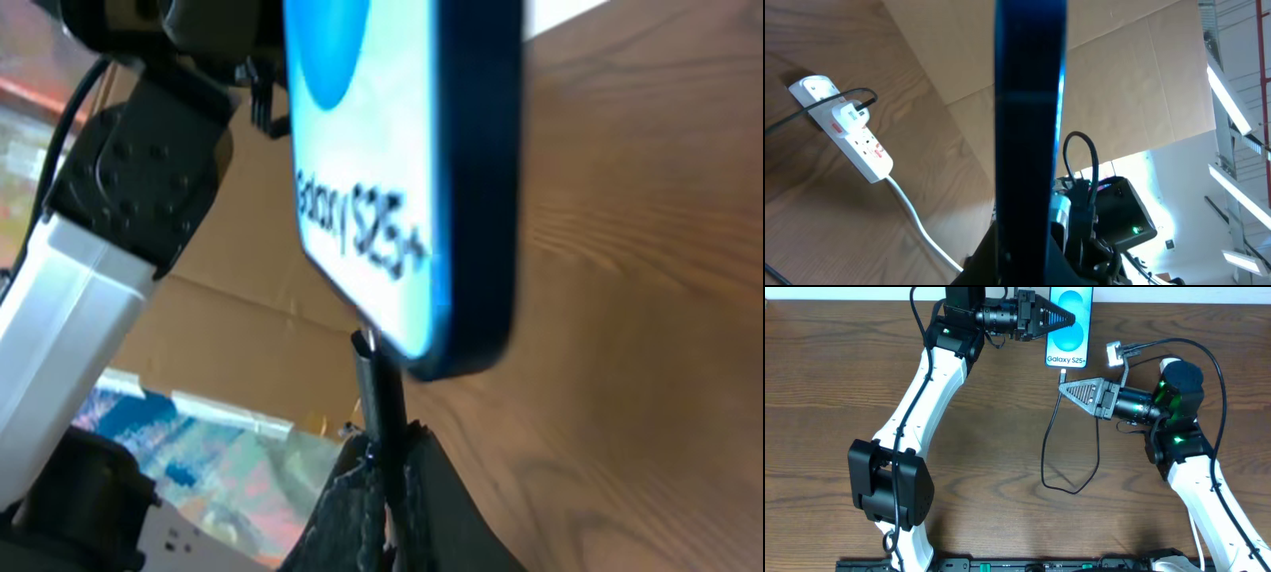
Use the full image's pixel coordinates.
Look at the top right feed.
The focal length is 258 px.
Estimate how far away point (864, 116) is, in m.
0.450
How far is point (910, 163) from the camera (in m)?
0.609
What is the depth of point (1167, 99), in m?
0.787
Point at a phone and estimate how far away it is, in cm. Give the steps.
Pixel: (1030, 118)
Opposite edges: (995, 141), (1054, 143)
Size in the image = sqrt((1054 - 995)**2 + (143 - 141)**2) = 59 px
Actual size ~ 1.2 cm
Depth = focal length * actual size / size in the image = 258 * 1.2 / 59 = 5.2 cm
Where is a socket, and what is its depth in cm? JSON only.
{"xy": [848, 130], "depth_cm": 41.9}
